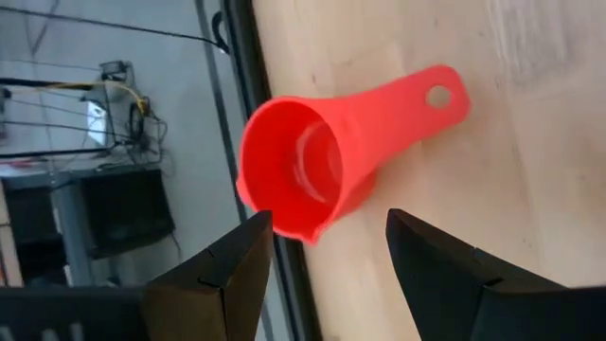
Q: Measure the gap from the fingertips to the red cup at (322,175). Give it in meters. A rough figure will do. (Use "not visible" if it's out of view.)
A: 0.11
